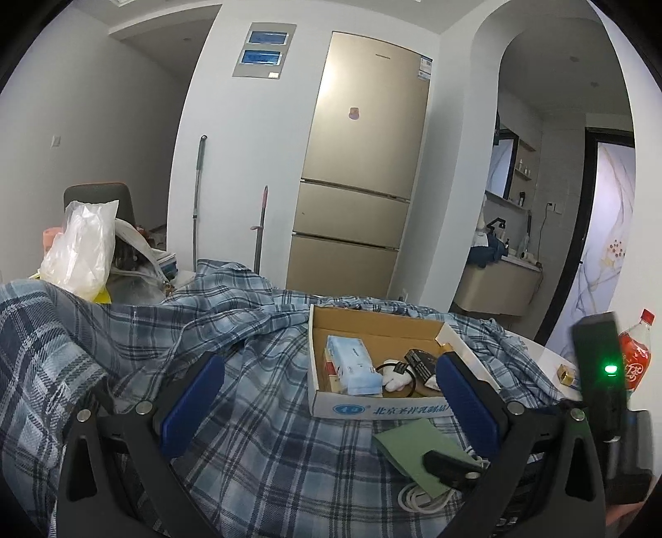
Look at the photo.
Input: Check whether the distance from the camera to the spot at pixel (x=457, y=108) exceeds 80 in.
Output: no
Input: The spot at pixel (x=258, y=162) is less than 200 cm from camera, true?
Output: yes
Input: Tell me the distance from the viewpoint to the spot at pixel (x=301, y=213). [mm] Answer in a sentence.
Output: In this image, the depth of the spot at pixel (x=301, y=213) is roughly 1115 mm.
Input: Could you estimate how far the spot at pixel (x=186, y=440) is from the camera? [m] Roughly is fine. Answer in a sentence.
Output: The camera is separated from the spot at pixel (x=186, y=440) by 0.06 m.
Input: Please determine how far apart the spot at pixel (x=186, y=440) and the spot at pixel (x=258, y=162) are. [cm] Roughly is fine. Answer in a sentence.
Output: distance from the spot at pixel (x=186, y=440) to the spot at pixel (x=258, y=162) is roughly 165 cm
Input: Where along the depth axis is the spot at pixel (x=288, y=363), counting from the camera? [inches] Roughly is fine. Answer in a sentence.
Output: Measured from the camera, the spot at pixel (x=288, y=363) is 12 in away.
